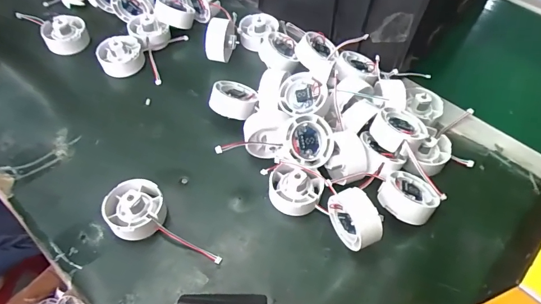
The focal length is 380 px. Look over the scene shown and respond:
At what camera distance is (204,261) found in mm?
353

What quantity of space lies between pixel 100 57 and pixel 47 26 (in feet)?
0.34

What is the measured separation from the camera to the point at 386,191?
371 millimetres

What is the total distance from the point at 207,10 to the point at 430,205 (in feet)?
1.31

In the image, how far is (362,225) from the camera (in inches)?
13.13

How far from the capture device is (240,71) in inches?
21.11

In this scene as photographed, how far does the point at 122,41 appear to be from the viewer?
1.626ft

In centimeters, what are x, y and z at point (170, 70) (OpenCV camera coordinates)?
(-13.5, -11.1, 51.6)

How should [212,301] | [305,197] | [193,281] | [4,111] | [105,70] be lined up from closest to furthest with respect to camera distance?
[212,301] < [193,281] < [305,197] < [105,70] < [4,111]

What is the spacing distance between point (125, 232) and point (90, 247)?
0.04m

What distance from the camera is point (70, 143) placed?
1.455 ft

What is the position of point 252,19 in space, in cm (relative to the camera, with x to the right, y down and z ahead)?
(-2.5, -18.5, 52.8)

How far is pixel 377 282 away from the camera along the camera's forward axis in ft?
1.13

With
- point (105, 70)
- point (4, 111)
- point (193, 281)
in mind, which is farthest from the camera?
point (4, 111)

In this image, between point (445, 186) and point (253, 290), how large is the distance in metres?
0.23

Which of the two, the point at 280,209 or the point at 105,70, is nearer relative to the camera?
the point at 280,209

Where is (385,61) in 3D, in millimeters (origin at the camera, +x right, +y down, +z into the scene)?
(147, -115, 481)

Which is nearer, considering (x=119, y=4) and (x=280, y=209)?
(x=280, y=209)

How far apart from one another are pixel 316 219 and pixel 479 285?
160 millimetres

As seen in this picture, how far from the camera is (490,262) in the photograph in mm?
360

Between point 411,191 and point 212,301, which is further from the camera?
point 411,191

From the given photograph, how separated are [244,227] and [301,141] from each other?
0.10 meters

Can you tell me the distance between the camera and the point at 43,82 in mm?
513
